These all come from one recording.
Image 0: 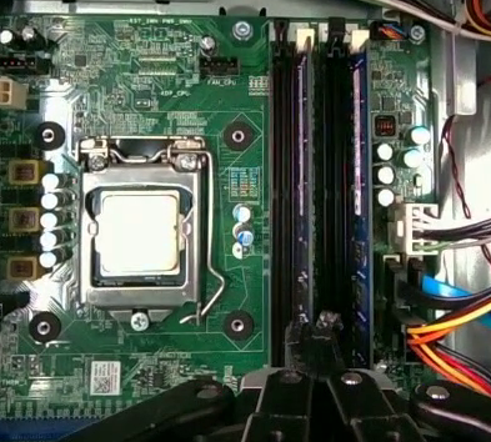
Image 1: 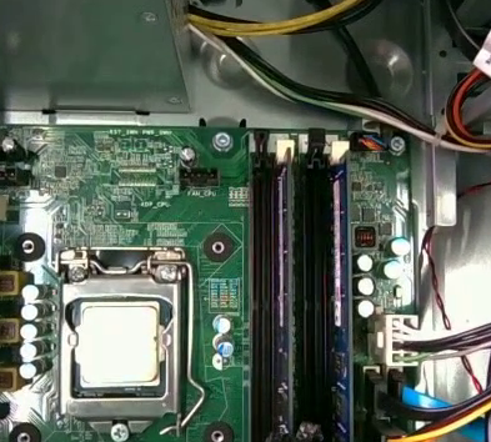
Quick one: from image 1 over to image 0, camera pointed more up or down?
down
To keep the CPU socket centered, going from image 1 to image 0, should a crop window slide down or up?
up
